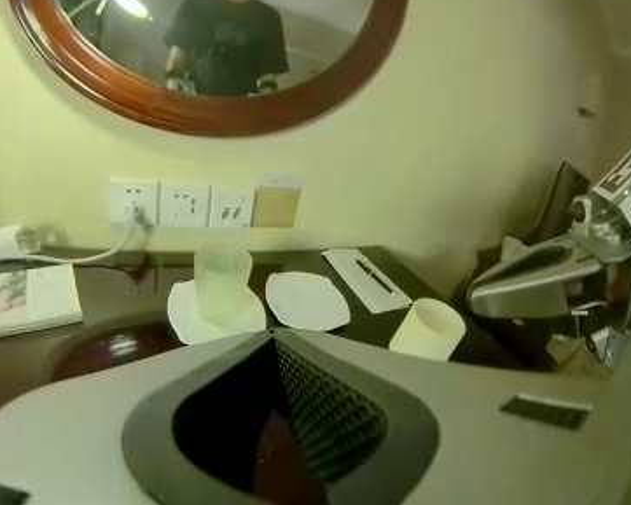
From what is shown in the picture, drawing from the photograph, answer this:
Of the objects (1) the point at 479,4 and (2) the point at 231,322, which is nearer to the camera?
(2) the point at 231,322

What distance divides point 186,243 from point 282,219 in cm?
21.5

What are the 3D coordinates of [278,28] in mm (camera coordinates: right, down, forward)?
(-53, -391, 358)

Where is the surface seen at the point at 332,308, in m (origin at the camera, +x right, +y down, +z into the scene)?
(0.031, 0.098, 0.471)

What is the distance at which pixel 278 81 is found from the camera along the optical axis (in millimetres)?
407

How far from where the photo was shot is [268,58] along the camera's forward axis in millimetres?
378

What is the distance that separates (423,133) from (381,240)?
1.060 ft

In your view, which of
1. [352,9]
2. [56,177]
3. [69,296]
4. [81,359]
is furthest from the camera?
[352,9]

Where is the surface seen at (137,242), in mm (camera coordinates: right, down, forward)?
(-346, -8, 449)

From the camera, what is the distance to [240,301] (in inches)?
14.39

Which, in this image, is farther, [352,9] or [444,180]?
[444,180]

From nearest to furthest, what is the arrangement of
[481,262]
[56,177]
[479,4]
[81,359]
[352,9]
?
1. [81,359]
2. [56,177]
3. [352,9]
4. [479,4]
5. [481,262]

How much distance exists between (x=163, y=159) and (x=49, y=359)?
35.4cm

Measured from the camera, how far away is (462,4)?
0.51 meters

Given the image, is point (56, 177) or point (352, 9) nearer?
point (56, 177)

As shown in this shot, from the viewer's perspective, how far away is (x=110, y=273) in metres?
0.38

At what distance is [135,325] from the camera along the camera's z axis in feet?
1.04

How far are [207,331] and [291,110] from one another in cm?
39.8

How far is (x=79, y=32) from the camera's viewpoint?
211 millimetres

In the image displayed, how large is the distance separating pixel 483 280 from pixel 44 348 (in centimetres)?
47.6

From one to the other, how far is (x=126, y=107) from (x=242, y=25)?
9.53 inches

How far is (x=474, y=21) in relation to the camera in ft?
1.82

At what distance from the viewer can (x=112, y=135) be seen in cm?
33.2
